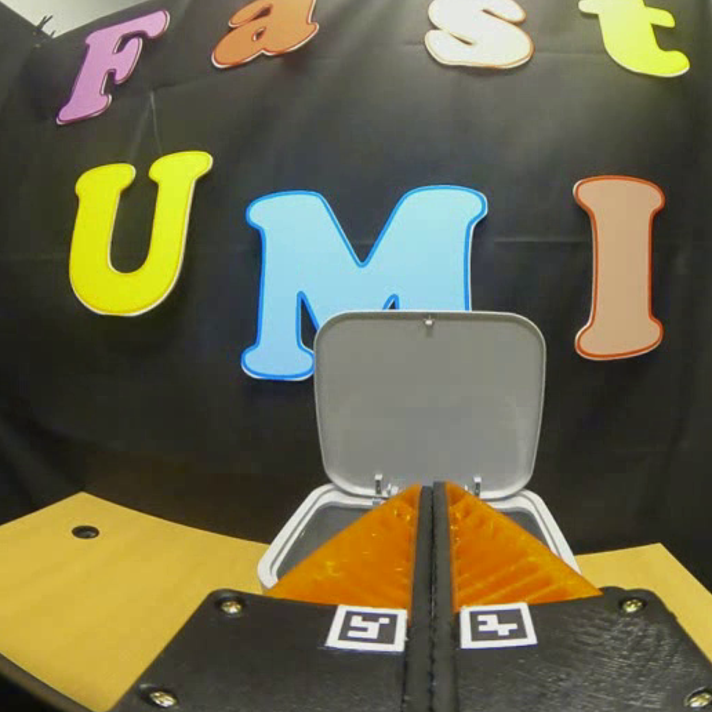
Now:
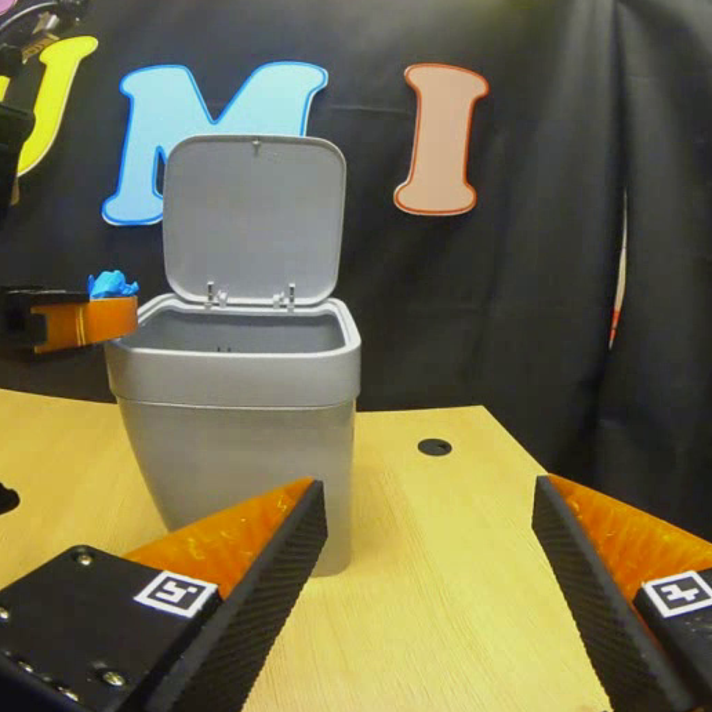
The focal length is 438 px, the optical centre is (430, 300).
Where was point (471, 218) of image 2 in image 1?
[657, 355]
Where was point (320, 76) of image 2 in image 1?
[478, 202]
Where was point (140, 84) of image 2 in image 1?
[269, 215]
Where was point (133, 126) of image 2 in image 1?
[267, 265]
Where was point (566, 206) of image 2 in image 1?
out of view
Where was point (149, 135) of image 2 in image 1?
[288, 277]
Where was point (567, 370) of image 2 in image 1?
out of view
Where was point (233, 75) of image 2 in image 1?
[376, 203]
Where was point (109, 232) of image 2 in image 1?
[251, 385]
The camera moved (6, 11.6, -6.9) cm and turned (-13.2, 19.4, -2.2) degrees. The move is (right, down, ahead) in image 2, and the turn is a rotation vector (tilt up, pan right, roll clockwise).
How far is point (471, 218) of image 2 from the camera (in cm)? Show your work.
Match in image 1: (657, 355)
Lens distortion: too large to triangulate
Estimated depth ≈ 77.9 cm
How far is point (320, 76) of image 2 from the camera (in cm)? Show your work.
Match in image 1: (478, 202)
Lens distortion: too large to triangulate
Estimated depth ≈ 59.5 cm
